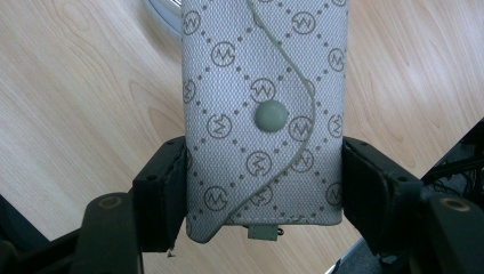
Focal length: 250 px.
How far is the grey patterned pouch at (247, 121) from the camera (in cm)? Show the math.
Physical span ≈ 4.9 cm
Opposite edges: (185, 121), (341, 121)
Span in pixels = 341 − 185 = 156 px
Distance = focal length × physical span / span in pixels = 250 × 4.9 / 156 = 7.9 cm
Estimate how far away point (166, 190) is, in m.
0.064
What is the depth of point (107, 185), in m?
0.218
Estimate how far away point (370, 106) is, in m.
0.293
